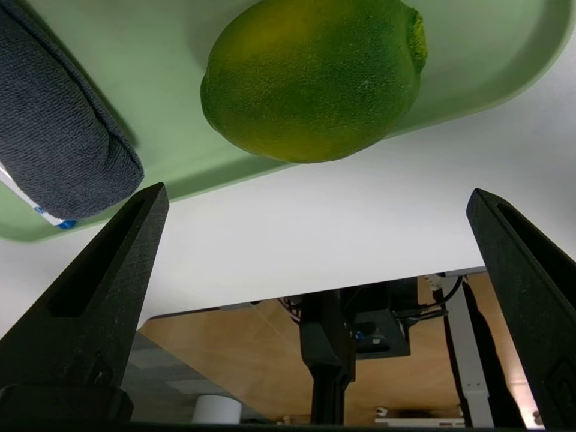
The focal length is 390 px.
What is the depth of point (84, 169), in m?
0.18
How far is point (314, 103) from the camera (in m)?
0.13
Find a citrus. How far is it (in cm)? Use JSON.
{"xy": [310, 78], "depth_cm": 12.3}
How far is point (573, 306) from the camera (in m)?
0.08
